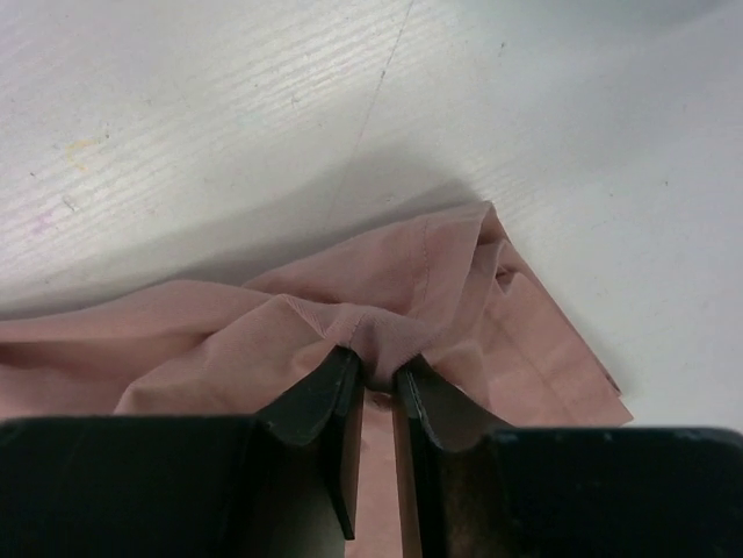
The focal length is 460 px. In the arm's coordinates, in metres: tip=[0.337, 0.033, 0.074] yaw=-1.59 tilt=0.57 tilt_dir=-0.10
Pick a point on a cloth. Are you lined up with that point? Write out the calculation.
Cloth: pixel (437, 285)
Spot straight below the gripper: (376, 341)
Gap right in the picture ≈ 0.025 m
Gap up in the picture ≈ 0.009 m
Picture right, in the arm's axes = (cos(yaw), sin(yaw)) = (cos(-1.59), sin(-1.59)) = (-0.019, -1.000)
Picture up, in the arm's axes = (-sin(yaw), cos(yaw)) = (1.000, -0.019)
Move = gap right · picture right + gap up · picture up = 0.025 · (-0.019, -1.000) + 0.009 · (1.000, -0.019) = (0.009, -0.025) m
New position = tip + move = (0.337, 0.033) + (0.009, -0.025) = (0.346, 0.008) m
Distance to move = √(0.009² + (-0.025)²) = 0.027 m
Lined up (within 0.02 m)? 0.027 ≥ 0.02, so no
